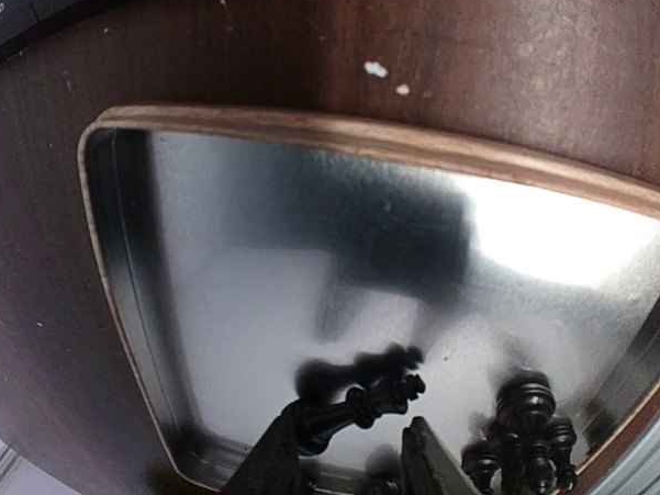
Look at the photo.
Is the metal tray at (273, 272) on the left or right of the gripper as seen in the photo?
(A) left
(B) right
(A)
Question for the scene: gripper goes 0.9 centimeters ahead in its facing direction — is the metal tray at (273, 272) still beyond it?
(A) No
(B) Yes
(B)
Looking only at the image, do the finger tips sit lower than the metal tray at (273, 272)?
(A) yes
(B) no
(A)
